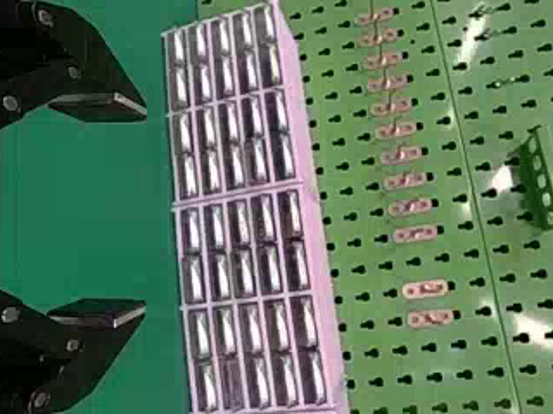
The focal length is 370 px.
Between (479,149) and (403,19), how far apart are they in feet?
0.995

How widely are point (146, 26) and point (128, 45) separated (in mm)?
85

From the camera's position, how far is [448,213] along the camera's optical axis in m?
0.645

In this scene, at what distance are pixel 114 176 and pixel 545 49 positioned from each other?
763mm

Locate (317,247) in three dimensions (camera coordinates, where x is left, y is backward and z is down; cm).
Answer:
(-6.9, -62.6, 6.9)

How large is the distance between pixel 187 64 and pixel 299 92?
0.209 metres

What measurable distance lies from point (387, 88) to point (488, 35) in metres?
0.210

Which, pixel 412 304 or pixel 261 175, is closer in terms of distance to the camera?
pixel 261 175

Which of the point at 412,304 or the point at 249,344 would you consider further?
the point at 412,304

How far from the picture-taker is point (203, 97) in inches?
25.81

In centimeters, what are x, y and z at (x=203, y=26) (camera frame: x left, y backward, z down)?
(12.9, -67.4, -32.0)

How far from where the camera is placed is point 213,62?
0.655m

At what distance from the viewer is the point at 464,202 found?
0.639m

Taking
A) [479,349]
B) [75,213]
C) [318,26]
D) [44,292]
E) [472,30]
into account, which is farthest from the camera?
[318,26]

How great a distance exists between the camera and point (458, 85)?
0.673 meters

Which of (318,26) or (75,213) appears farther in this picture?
(318,26)

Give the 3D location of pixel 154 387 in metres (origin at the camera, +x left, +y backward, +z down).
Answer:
(0.164, -0.515, 0.245)

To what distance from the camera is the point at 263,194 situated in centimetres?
58.9

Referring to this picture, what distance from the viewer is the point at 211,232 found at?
608 millimetres

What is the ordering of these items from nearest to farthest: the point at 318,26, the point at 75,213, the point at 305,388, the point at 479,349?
the point at 75,213 → the point at 305,388 → the point at 479,349 → the point at 318,26

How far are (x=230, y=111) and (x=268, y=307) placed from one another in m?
0.326

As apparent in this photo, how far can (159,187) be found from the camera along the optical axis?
615 millimetres

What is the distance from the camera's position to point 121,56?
578 mm
